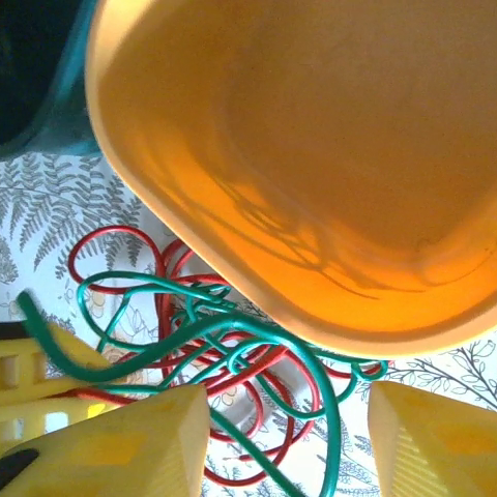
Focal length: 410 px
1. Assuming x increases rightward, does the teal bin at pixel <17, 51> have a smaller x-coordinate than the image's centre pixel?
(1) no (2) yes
2
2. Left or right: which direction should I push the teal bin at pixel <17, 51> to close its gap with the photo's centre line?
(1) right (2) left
1
